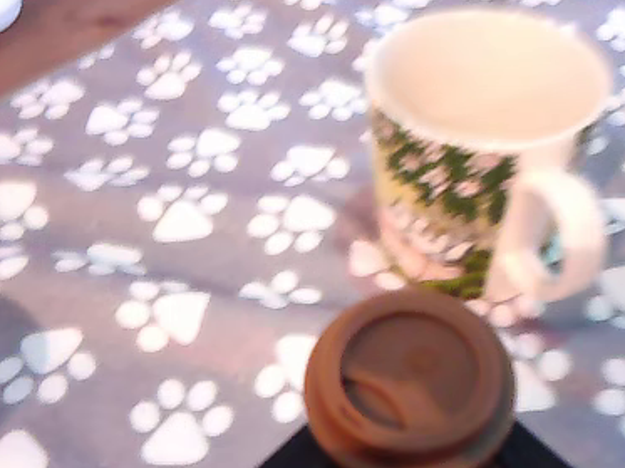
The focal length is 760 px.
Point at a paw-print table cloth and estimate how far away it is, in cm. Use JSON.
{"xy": [94, 279], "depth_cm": 26.8}
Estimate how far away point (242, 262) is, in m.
0.29
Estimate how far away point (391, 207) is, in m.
0.27
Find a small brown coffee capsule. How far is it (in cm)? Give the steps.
Position in the image: (411, 373)
Edge pixels: (336, 318), (482, 464)
Size in the image = √((482 − 336)² + (464 − 318)²) = 206 px
Physical size ≈ 2.8 cm
Distance from the camera = focal length × physical size ÷ size in the image = 760 × 2.8 ÷ 206 = 10.3 cm
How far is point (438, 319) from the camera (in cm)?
11.0
